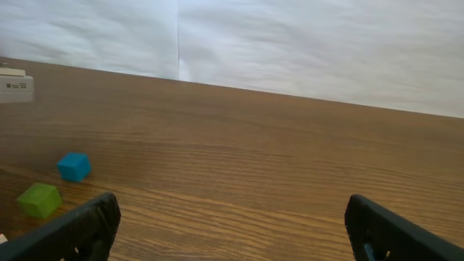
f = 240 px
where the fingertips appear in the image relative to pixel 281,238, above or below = above
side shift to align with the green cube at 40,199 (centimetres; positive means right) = -21
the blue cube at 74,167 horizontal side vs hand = left
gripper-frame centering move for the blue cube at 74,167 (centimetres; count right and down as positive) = (-21, 11)
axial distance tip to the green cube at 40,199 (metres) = 0.12
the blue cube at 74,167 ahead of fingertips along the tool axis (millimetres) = 176
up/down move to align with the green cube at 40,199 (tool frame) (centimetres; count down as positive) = 11
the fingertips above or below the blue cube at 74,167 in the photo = below
